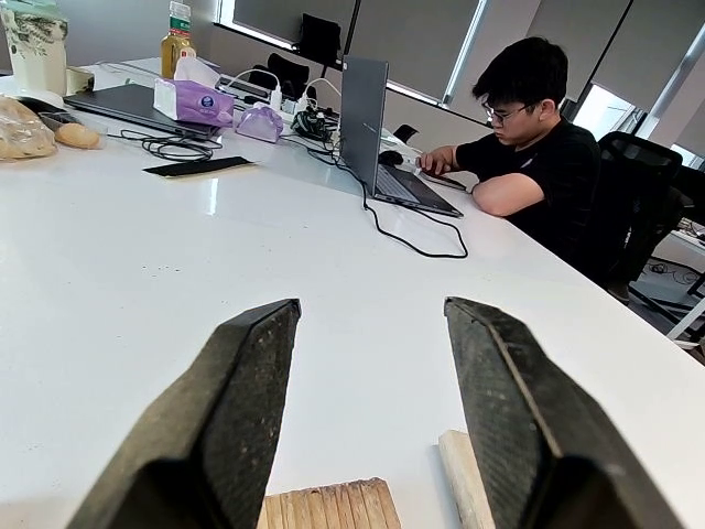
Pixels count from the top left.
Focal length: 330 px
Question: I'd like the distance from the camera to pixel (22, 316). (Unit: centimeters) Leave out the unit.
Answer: 21.5

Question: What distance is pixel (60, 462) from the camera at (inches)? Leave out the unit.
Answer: 6.2

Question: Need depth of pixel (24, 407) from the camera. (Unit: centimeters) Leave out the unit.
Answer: 17.1

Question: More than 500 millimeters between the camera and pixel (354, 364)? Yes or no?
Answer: No.

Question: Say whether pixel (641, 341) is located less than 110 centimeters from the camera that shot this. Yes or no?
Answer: Yes.

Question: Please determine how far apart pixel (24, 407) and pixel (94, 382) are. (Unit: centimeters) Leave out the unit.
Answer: 3.1

